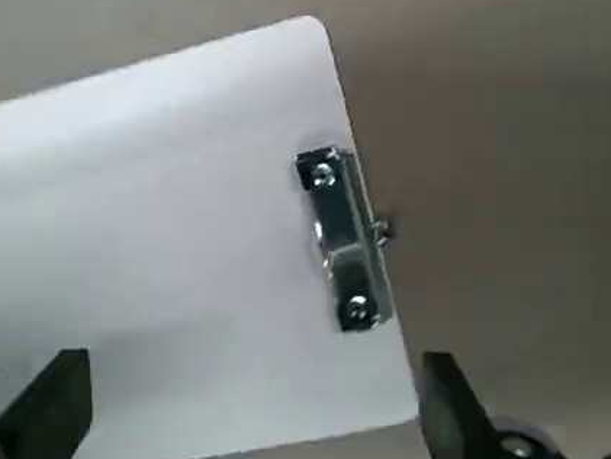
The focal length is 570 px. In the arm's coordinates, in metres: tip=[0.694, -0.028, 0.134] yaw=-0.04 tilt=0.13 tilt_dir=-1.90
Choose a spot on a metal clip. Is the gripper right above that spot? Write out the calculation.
Metal clip: at (353, 236)
Spot straight below the gripper: (288, 211)
Gap right in the picture ≈ 0.032 m
Gap up in the picture ≈ -0.011 m
Picture right, in the arm's axes = (cos(yaw), sin(yaw)) = (cos(-0.04), sin(-0.04)) = (0.999, -0.040)
Picture up, in the arm's axes = (-sin(yaw), cos(yaw)) = (0.040, 0.999)
Move = gap right × picture right + gap up × picture up = 0.032 × (0.999, -0.040) + (-0.011) × (0.040, 0.999) = (0.032, -0.012) m
Target = tip + move = (0.694, -0.028) + (0.032, -0.012) = (0.726, -0.040) m
Length of the move = √(0.032² + (-0.012)²) = 0.034 m
Lined up (within 0.02 m)? 0.034 ≥ 0.02, so no
